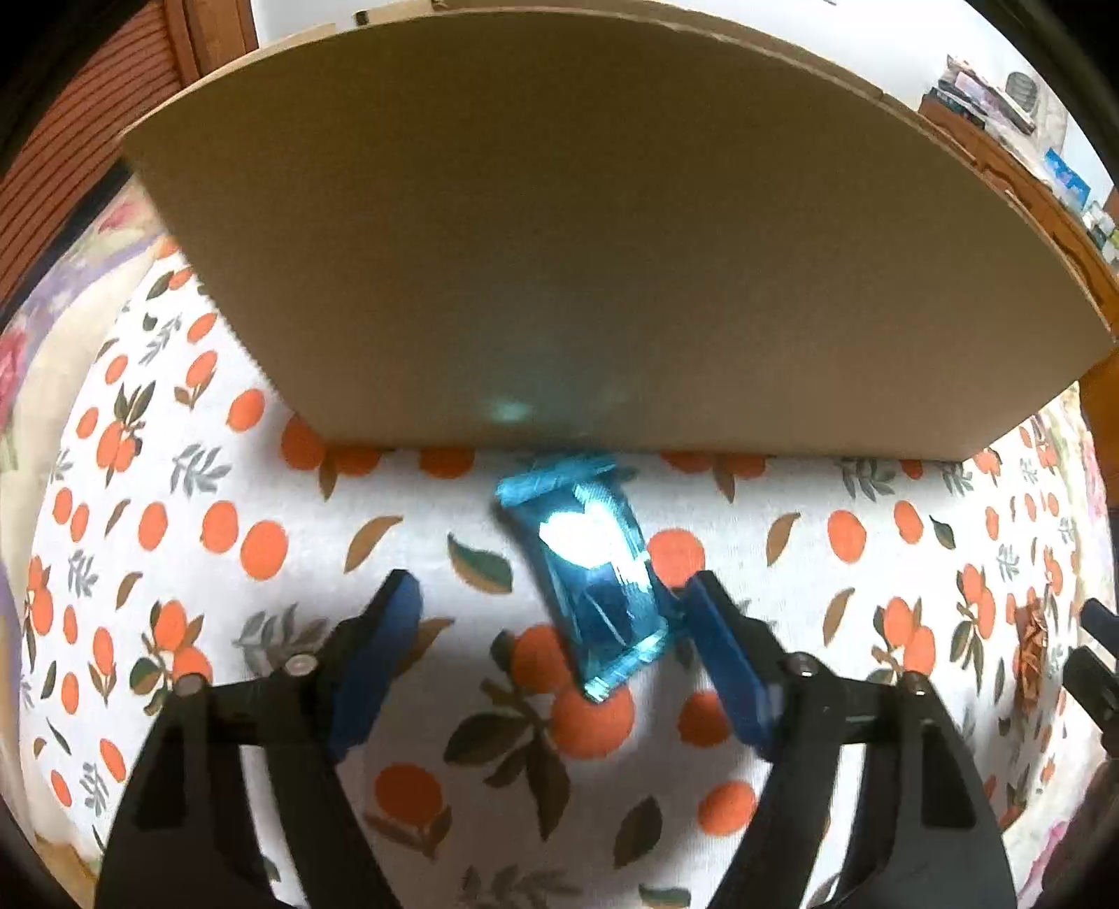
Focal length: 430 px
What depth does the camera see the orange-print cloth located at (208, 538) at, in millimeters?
119 mm
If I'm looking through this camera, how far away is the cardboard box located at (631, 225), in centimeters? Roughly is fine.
6 cm
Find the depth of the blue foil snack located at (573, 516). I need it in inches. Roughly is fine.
5 in
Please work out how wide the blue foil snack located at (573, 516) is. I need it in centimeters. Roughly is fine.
3 cm
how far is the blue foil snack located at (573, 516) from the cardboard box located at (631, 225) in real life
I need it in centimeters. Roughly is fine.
8 cm
